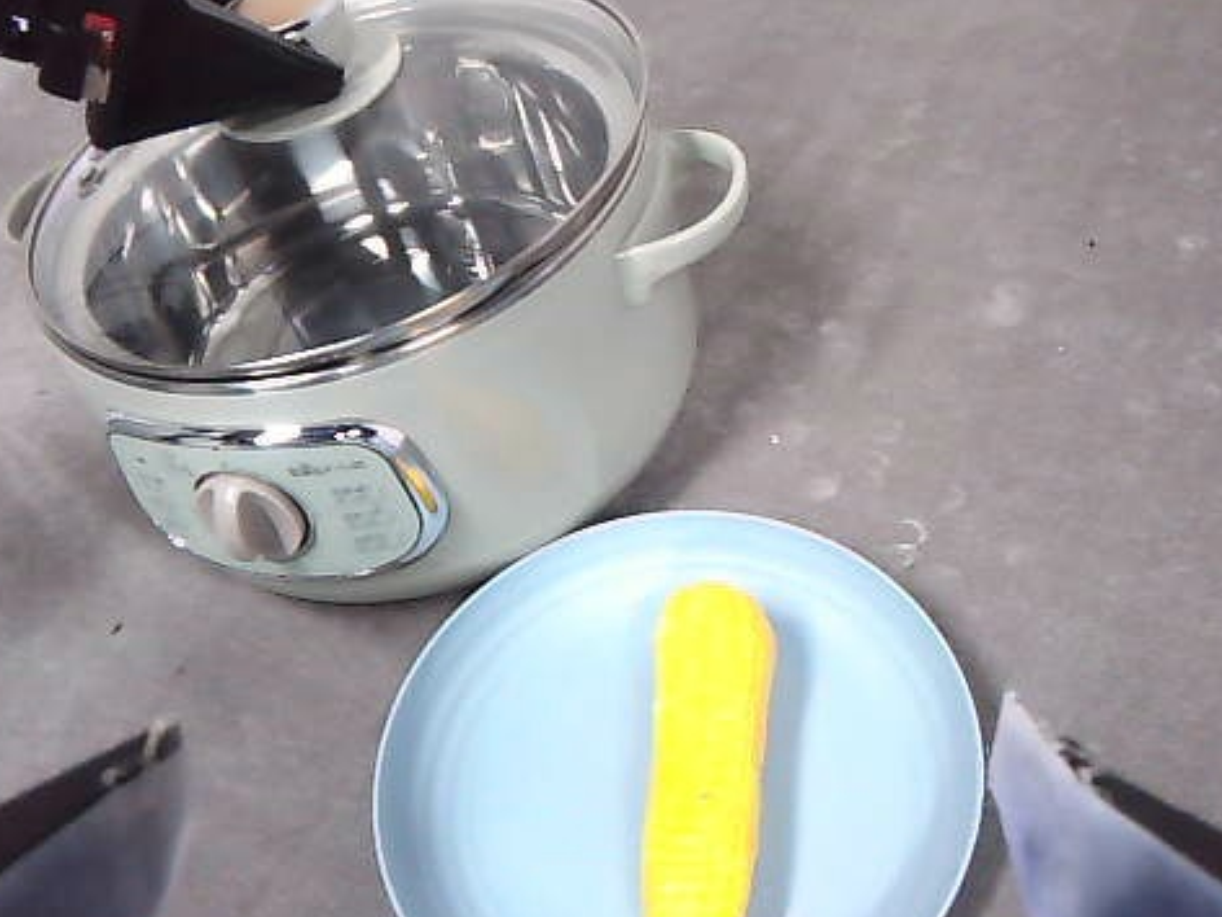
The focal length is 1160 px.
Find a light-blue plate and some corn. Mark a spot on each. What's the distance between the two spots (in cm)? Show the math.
Light-blue plate: at (516, 747), depth ≈ 41.5 cm
Corn: at (713, 630), depth ≈ 39.1 cm
Difference across the image ≈ 8.1 cm
Depth difference = 41.5 − 39.1 = 2.4 cm
Total distance = √(difference across the image² + depth difference²) = √(8.1² + 2.4²) = 8.4 cm
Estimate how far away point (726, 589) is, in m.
0.404
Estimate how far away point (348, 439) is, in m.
0.375
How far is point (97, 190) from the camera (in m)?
0.466
